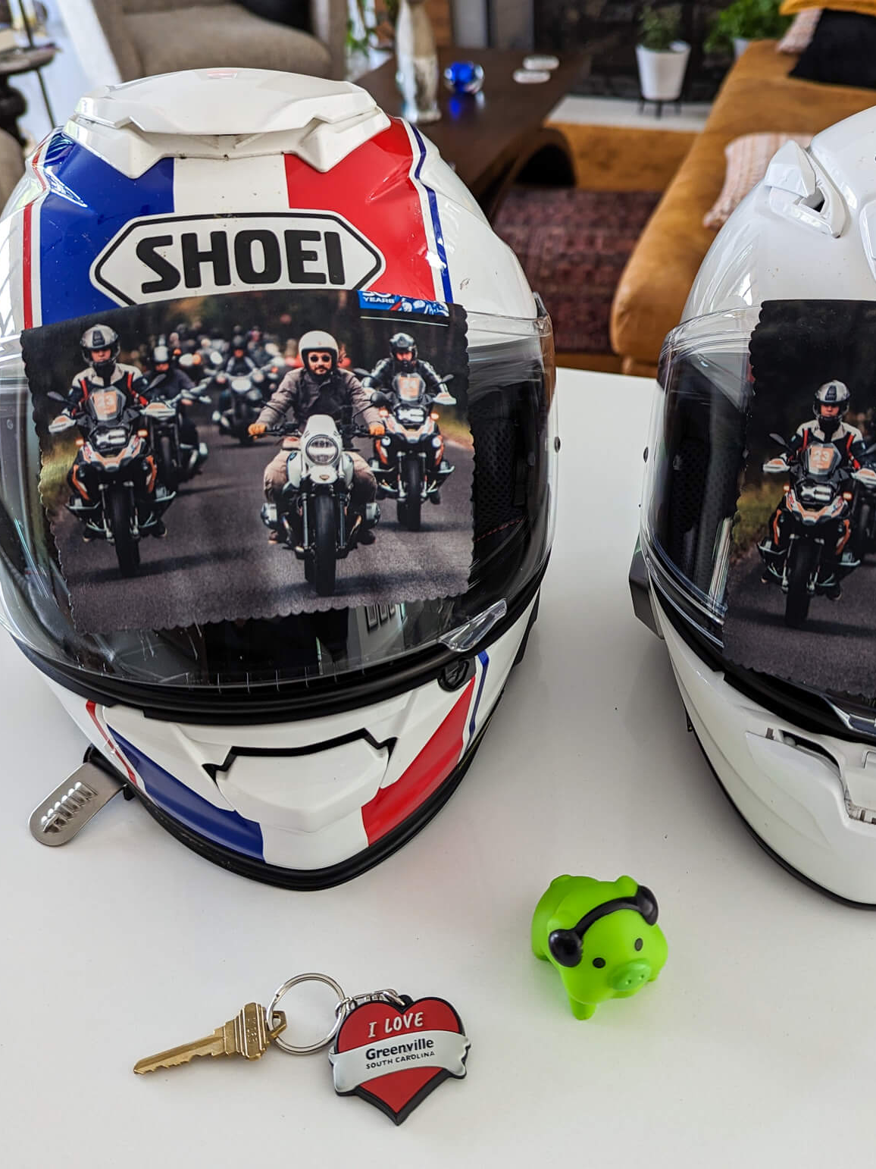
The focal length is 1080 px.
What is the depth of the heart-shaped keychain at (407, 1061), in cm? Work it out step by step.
Opposite edges: (328, 1057), (466, 1057)
True size ≈ 8.1 cm
Size in pixels = 466 - 328 = 138 px
Depth = focal length × true size / size in pixels = 1080 × 8.1 / 138 = 63.4 cm
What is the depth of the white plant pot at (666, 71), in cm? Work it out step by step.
Opposite edges: (675, 40), (675, 101)
True size ≈ 22.0 cm
Size in pixels = 101 - 40 = 61 px
Depth = focal length × true size / size in pixels = 1080 × 22.0 / 61 = 389.5 cm
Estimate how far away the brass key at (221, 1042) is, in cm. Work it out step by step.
Opposite edges: (141, 1075), (267, 1008)
True size ≈ 8.5 cm
Size in pixels = √((267 - 141)² + (1075 - 1008)²) = 143 px
Depth = focal length × true size / size in pixels = 1080 × 8.5 / 143 = 64.2 cm
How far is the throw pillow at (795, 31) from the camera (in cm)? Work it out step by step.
Opposite edges: (815, 6), (787, 53)
True size ≈ 16.6 cm
Size in pixels = √((815 - 787)² + (53 - 6)²) = 55 px
Depth = focal length × true size / size in pixels = 1080 × 16.6 / 55 = 326.0 cm
